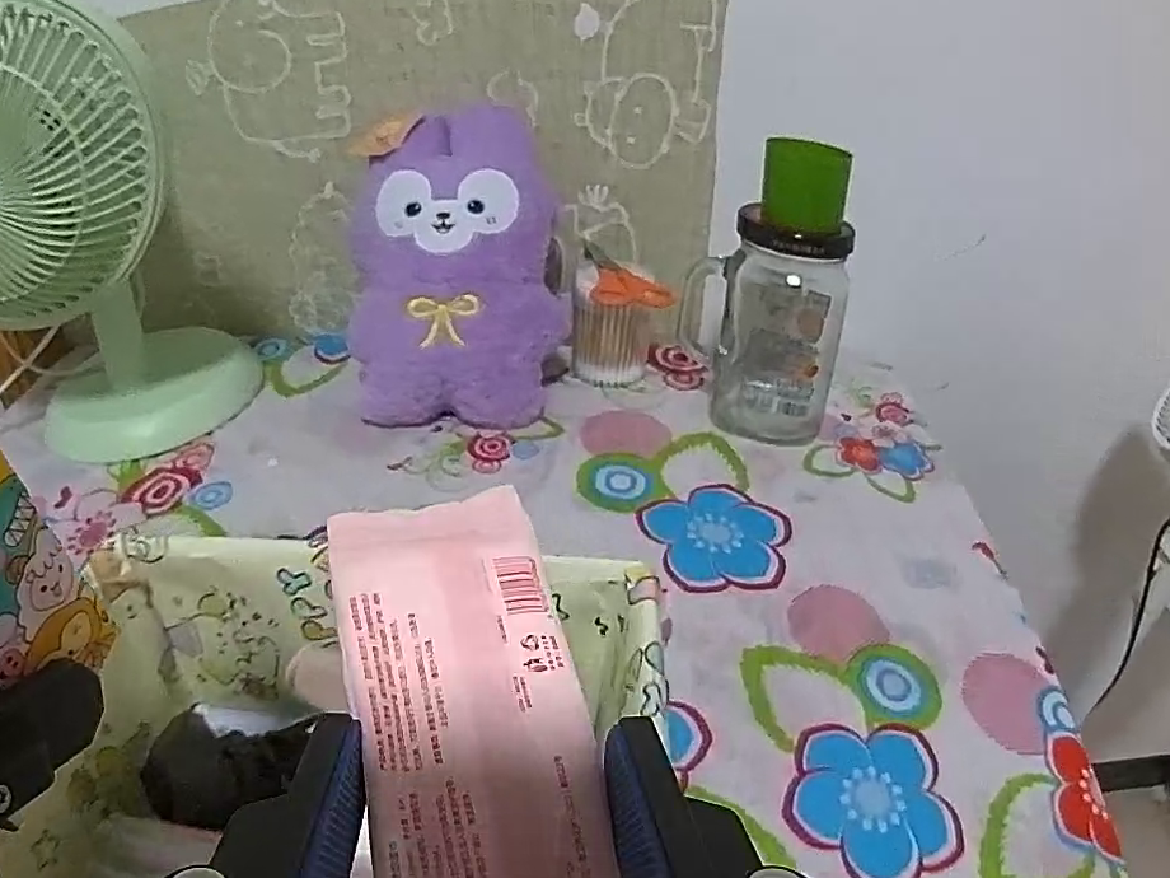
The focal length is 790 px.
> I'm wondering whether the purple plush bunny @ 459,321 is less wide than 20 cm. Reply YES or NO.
YES
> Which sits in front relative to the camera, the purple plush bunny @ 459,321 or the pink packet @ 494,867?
Looks like the pink packet.
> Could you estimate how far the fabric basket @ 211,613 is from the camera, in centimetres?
About 27.2 cm from the camera.
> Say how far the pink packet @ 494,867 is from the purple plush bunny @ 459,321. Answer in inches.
Looks like 15.4 in.
